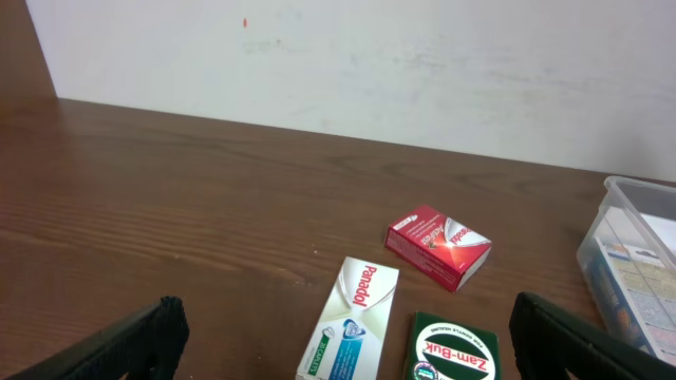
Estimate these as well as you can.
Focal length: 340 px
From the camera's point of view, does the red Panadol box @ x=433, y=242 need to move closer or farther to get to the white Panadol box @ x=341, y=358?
closer
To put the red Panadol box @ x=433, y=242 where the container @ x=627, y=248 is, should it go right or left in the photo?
right
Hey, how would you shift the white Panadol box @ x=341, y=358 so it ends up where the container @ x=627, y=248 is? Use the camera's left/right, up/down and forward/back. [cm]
right by 25.5 cm; up by 6.2 cm; forward by 7.1 cm
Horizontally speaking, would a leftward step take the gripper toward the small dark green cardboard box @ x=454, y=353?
no
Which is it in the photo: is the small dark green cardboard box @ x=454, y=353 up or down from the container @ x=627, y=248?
down
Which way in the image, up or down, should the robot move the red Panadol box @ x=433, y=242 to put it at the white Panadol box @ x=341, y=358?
down
